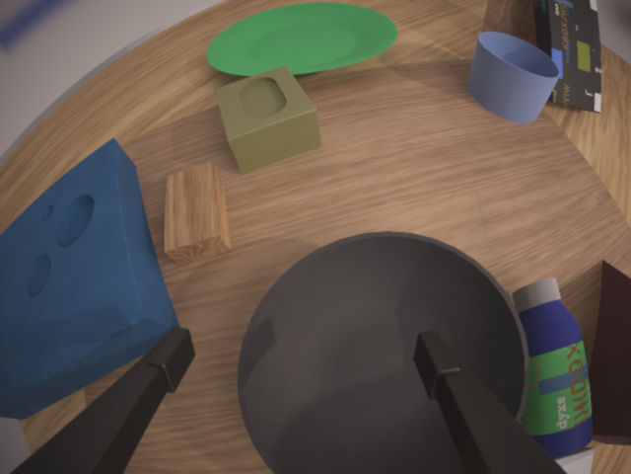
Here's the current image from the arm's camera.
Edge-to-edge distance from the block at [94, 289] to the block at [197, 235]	17 mm
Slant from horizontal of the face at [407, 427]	3 deg
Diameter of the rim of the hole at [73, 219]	48 mm
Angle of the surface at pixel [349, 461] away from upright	49 deg
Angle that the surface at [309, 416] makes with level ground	35 deg
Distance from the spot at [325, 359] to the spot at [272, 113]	177 mm
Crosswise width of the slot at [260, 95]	34 mm
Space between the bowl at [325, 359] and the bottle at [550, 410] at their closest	9 mm
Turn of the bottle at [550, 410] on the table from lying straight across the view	87 deg
